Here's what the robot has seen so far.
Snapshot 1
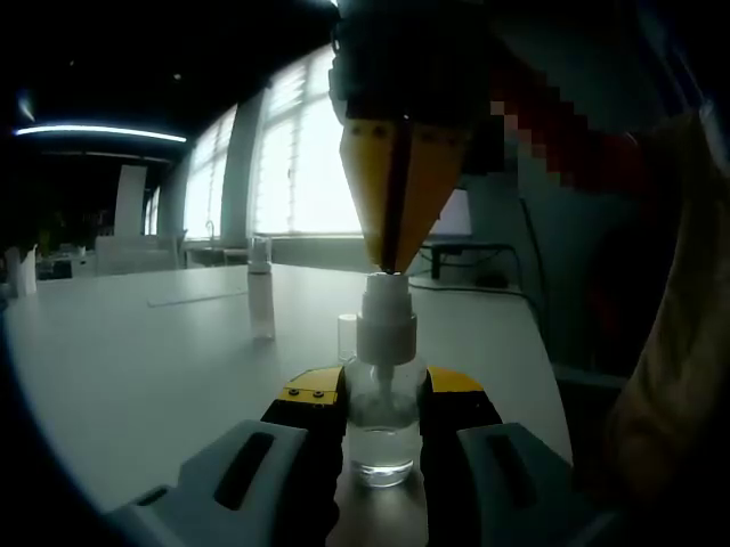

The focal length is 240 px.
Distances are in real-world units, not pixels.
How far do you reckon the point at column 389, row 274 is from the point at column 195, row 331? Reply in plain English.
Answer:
roughly 30.9 centimetres
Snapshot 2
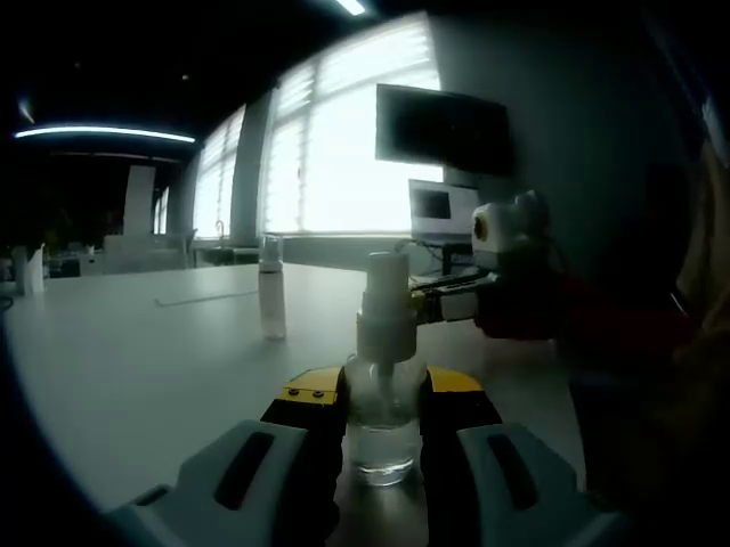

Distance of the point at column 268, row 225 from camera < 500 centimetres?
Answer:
Yes.
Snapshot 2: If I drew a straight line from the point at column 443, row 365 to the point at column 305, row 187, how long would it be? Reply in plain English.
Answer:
About 187.6 centimetres.
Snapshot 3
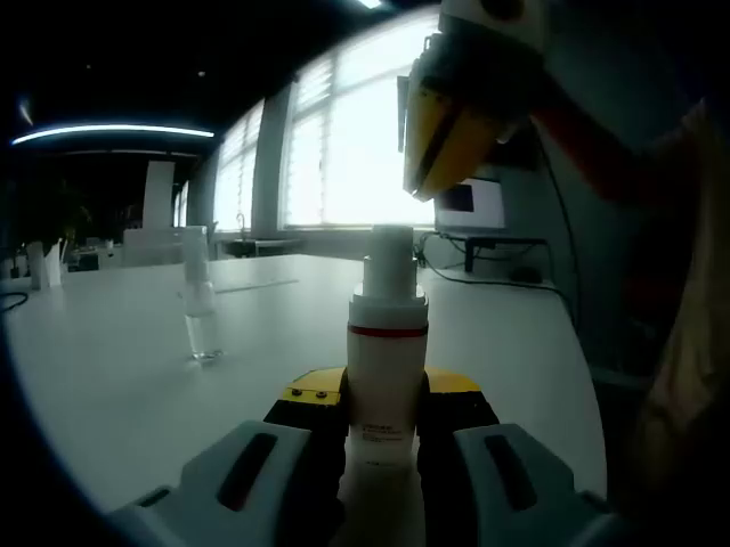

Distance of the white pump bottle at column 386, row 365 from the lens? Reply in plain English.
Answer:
8.3 centimetres, roughly.
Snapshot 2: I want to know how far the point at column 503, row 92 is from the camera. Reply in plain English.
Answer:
Around 86.9 centimetres.
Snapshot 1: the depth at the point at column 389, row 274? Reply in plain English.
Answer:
Roughly 8.7 centimetres from the viewpoint.
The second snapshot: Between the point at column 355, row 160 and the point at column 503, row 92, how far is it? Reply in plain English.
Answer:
My estimate is 105.5 centimetres.
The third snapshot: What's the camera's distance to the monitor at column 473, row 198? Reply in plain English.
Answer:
It's roughly 90.8 centimetres from the lens.
